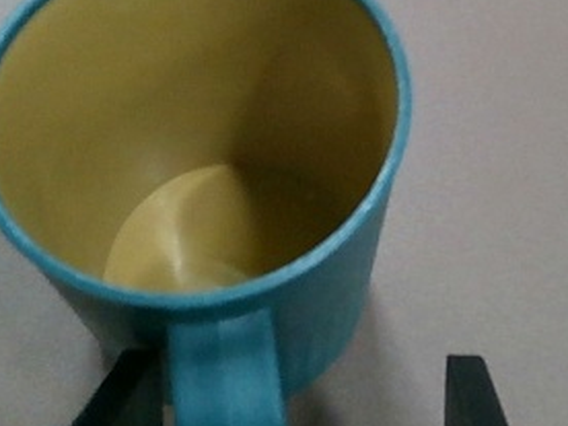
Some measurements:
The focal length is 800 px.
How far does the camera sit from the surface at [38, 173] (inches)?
6.8
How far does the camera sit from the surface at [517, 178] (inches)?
9.8
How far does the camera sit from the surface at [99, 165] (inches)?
7.8
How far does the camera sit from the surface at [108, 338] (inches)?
6.7
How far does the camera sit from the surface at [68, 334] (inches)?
9.1
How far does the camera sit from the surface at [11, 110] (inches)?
6.3
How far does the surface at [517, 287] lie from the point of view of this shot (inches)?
9.2
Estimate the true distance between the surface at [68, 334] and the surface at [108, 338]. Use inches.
2.6
